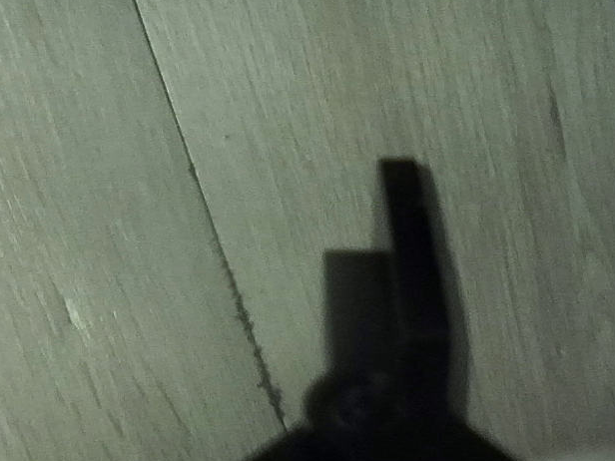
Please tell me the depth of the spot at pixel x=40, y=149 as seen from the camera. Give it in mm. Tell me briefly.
The depth is 331 millimetres.

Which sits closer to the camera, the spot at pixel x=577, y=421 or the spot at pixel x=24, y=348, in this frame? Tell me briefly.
Going with the spot at pixel x=24, y=348.

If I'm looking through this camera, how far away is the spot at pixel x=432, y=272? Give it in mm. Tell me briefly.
Somewhere near 122 millimetres.

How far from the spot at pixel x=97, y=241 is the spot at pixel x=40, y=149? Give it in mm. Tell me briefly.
Just about 36 millimetres.

